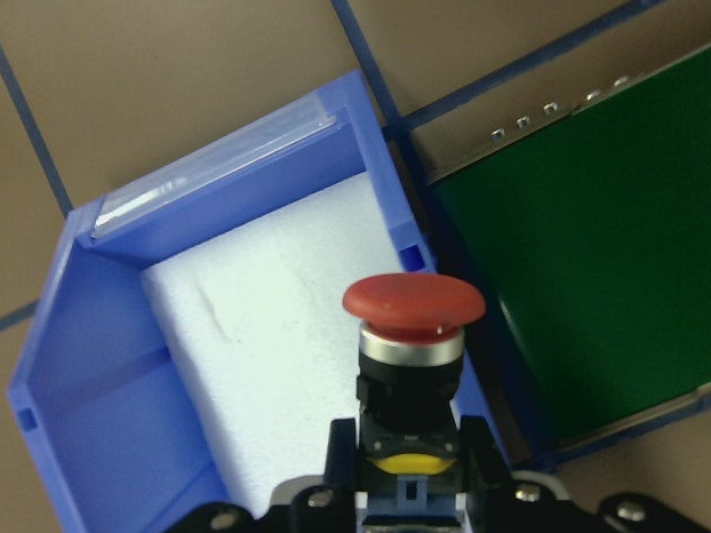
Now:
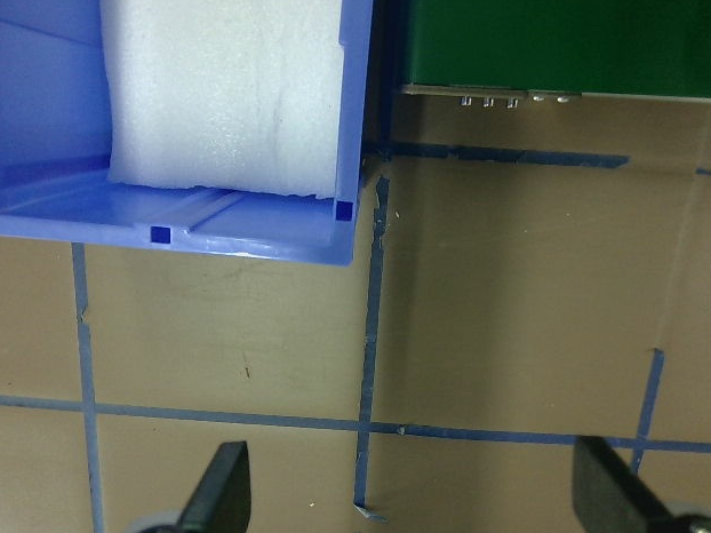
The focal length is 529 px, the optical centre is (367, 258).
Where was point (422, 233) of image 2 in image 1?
out of view
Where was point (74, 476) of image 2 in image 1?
out of view
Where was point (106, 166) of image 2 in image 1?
out of view
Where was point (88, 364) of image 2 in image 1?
out of view
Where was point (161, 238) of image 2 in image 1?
out of view
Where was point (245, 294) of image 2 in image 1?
out of view
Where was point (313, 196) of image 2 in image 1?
out of view
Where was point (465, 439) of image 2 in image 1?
out of view
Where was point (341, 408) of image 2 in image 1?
out of view
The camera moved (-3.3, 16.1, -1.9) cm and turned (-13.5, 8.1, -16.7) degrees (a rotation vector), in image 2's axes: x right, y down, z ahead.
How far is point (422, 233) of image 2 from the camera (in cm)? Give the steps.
In image 1: out of view, so can't triangulate
Depth by eye ≈ 41.2 cm
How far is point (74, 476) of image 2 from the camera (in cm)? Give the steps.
In image 1: out of view, so can't triangulate
Depth by eye ≈ 48.4 cm
